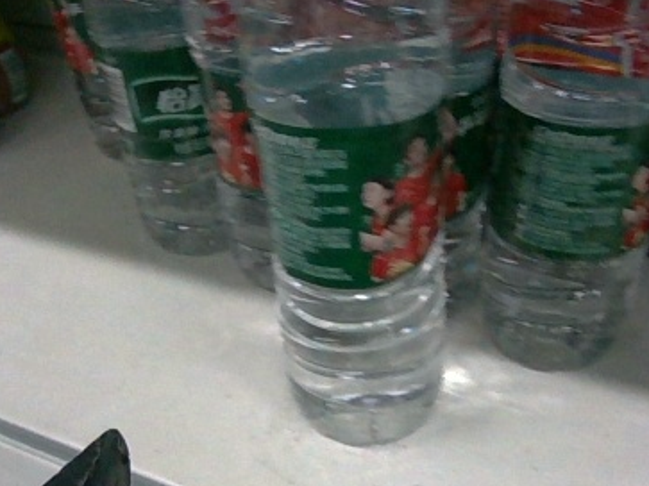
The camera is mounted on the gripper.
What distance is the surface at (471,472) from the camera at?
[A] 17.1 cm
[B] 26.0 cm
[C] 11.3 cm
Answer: [B]
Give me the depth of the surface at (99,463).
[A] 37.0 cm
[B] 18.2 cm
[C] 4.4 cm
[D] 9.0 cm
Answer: [D]
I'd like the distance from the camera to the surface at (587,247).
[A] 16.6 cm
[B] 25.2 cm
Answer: [B]
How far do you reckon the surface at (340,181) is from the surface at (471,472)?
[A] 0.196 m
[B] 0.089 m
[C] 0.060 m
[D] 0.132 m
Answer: [D]
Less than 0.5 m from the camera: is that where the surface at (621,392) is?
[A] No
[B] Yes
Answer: [B]
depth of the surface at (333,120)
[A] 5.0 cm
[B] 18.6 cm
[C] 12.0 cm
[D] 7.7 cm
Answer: [B]
